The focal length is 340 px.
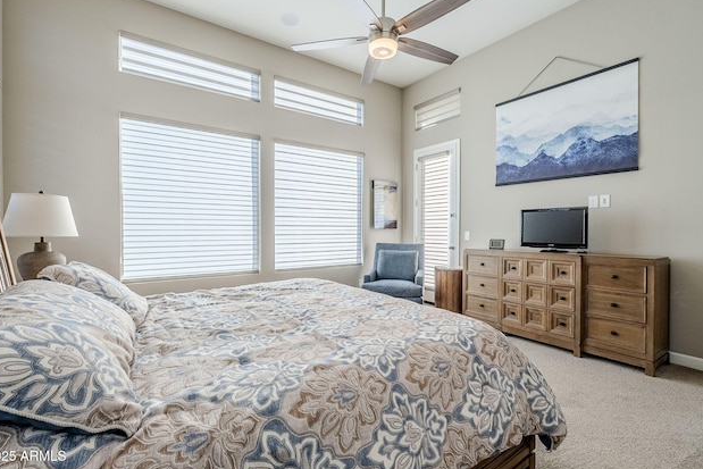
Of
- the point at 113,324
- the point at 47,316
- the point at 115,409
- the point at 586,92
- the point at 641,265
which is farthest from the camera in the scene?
the point at 586,92

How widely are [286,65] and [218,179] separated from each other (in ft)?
5.66

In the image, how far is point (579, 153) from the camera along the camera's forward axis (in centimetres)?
344

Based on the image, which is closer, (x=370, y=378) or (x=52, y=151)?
(x=370, y=378)

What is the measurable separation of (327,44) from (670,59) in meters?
2.88

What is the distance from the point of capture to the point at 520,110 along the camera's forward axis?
12.9ft

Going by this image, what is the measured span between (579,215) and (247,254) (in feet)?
11.6

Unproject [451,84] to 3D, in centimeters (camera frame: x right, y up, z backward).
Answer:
(138, 207, -475)

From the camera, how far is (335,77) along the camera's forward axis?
478 cm

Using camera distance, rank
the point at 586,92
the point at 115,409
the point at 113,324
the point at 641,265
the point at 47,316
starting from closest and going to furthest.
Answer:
the point at 115,409 → the point at 47,316 → the point at 113,324 → the point at 641,265 → the point at 586,92

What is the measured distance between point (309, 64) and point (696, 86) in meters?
3.91

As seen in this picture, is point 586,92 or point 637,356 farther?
point 586,92

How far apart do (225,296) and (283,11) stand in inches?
121

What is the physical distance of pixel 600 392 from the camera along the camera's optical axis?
7.94 ft

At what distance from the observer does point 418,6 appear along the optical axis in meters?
3.51

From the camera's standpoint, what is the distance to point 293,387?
3.15ft

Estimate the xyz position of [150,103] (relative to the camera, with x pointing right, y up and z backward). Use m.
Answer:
(-2.06, 1.34, -3.49)

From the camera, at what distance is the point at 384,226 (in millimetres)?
5327

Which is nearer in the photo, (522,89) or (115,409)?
(115,409)

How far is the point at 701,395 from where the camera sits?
2371 mm

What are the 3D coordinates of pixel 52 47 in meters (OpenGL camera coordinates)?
(-2.66, 1.67, -3.03)

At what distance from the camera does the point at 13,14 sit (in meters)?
2.87

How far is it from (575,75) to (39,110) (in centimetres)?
505
